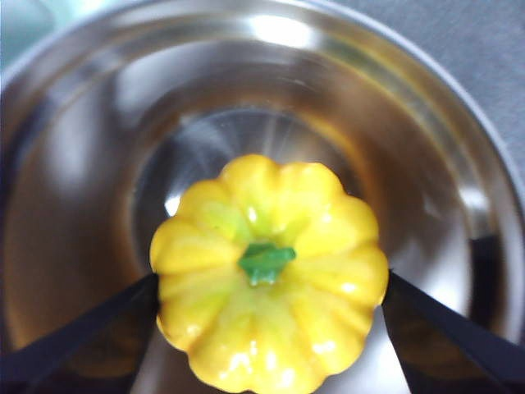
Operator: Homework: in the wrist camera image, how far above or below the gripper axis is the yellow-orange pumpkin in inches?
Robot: up by 0.7
